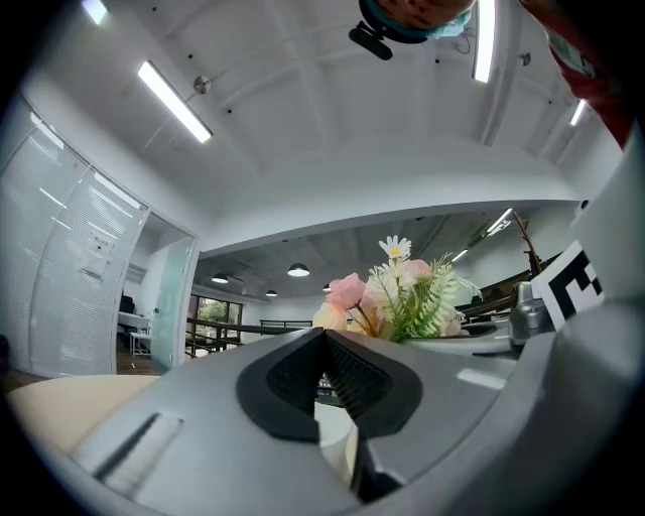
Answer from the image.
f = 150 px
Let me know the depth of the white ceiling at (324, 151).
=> Approx. 2.39 m
